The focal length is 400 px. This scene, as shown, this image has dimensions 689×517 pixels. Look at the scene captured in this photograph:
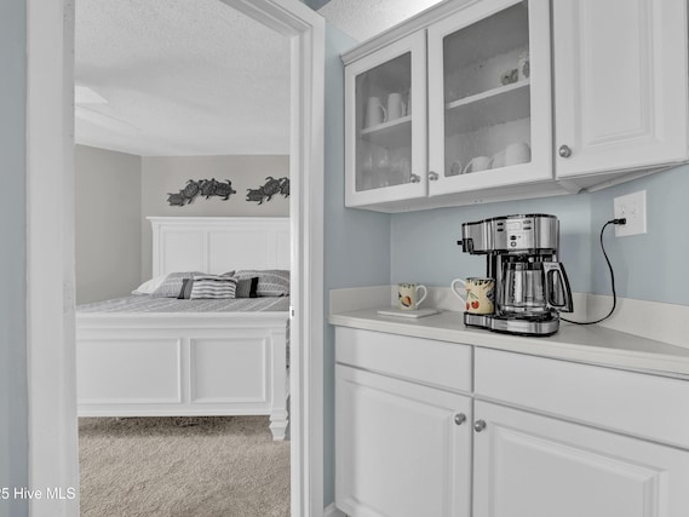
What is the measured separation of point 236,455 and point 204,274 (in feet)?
8.26

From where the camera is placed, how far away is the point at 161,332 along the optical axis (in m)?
2.59

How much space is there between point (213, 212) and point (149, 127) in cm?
131

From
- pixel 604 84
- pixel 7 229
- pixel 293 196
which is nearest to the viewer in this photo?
pixel 7 229

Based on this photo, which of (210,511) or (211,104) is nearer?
(210,511)

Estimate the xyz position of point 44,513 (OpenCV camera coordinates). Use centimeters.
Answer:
(-70, 60, 94)

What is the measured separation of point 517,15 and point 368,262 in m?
1.11

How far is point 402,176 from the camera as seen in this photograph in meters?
1.62

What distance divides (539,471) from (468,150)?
3.42ft

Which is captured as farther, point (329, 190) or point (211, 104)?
point (211, 104)

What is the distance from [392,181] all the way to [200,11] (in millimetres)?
1432

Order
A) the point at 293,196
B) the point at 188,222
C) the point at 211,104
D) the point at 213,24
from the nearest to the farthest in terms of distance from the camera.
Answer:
1. the point at 293,196
2. the point at 213,24
3. the point at 211,104
4. the point at 188,222

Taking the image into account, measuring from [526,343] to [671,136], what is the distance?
63cm

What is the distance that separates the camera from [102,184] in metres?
4.83

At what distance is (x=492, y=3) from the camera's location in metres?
1.31

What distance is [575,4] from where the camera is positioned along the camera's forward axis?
112cm

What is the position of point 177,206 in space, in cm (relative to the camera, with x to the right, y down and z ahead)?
(-213, -67, 513)

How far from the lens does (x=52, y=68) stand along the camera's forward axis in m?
0.94

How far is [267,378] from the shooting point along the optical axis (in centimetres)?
262

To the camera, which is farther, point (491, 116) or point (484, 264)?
point (484, 264)

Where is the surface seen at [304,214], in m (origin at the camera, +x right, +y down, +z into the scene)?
(-0.16, -0.18, 1.60)

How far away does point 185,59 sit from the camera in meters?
2.62

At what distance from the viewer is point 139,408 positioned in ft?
8.53
